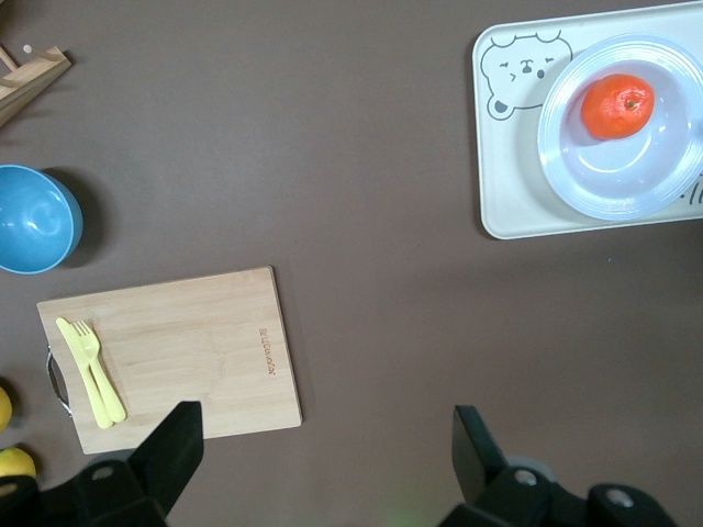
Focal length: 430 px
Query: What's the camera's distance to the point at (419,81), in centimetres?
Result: The depth of the point at (419,81) is 54.1 cm.
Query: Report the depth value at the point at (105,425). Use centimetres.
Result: Seen from the camera, the point at (105,425) lies at a depth of 60.8 cm.
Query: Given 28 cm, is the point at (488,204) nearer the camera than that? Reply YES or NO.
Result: NO
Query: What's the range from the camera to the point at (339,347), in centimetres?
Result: Along the camera's viewing axis, the point at (339,347) is 60.8 cm out.
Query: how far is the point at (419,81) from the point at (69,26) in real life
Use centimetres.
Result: The direct distance between the point at (69,26) and the point at (419,81) works out to 44.2 cm.
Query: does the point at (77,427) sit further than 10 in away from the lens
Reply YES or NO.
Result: YES
